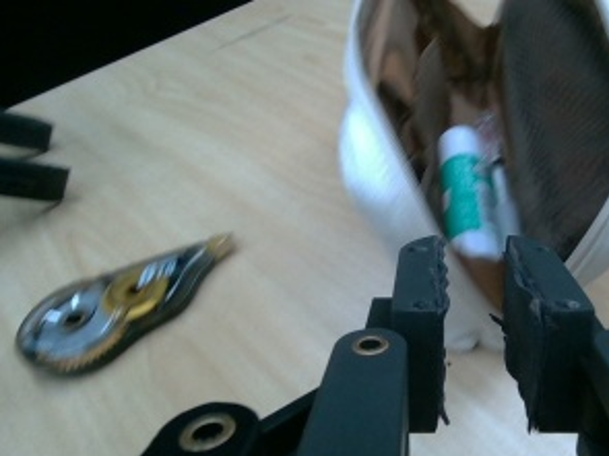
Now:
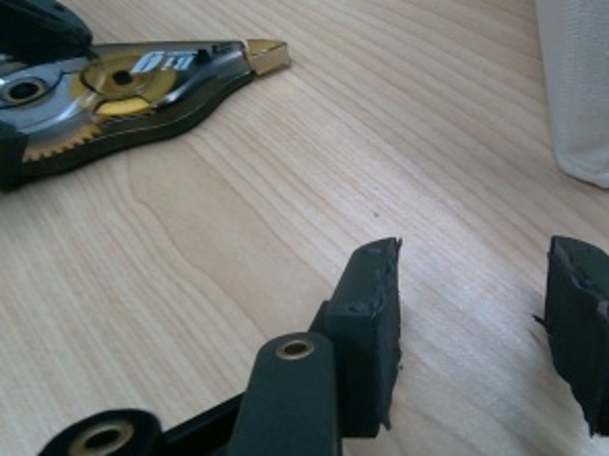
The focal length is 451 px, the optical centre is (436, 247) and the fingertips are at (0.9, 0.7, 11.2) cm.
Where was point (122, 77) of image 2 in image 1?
[134, 288]
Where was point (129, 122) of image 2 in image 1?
[145, 319]
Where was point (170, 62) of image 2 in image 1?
[162, 269]
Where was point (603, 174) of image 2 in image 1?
[459, 343]
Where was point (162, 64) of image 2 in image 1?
[157, 272]
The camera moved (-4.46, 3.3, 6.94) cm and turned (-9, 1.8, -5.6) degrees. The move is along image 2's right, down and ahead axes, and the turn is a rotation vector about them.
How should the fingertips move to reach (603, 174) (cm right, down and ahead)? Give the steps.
Match in image 1: (459, 343)
Lens distortion: small
Without the rotation = (459, 343) rotated by (9, -1.8, 5.6) degrees = (439, 272)
Parallax in x = 439 - 603 = -164 px
Pixels from centre = 439 - 436 = 3 px
Depth = (focal length * move right - pixels from centre * move ahead) / parallax = (451 * (-4.46) - 3 * 6.94) / (-164) = (-2011.46 - 20.82) / (-164) = -2032.28 / (-164) = 12.4 cm
Right of the camera = (x - centre x) * depth / focal length = (603 - 436) * 12.4 / 451 = 4.6 cm
Down from the camera = (y - centre y) * depth / focal length = (174 - 247) * 12.4 / 451 = -2.0 cm
From the fingertips = (right, down, depth) - fingertips = (4.6, -2.0, 12.4) - (0.9, 0.7, 11.2) = (3.7, -2.7, 1.2) cm
Would the fingertips close on that exact spot? no
